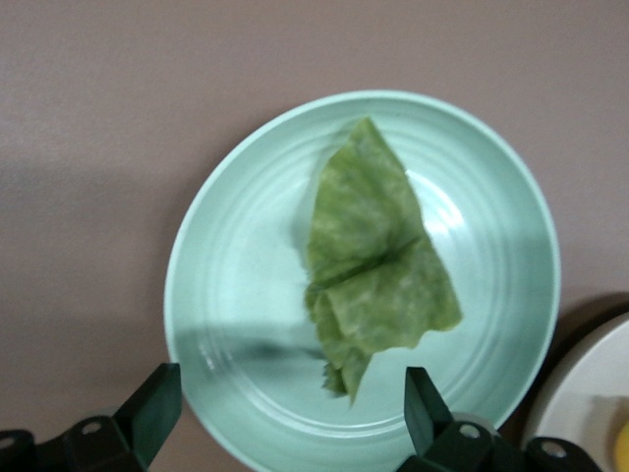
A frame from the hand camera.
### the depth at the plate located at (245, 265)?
18.7 centimetres

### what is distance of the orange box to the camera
orange box not visible

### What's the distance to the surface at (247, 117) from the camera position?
18.5 centimetres

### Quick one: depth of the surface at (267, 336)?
19.3 centimetres

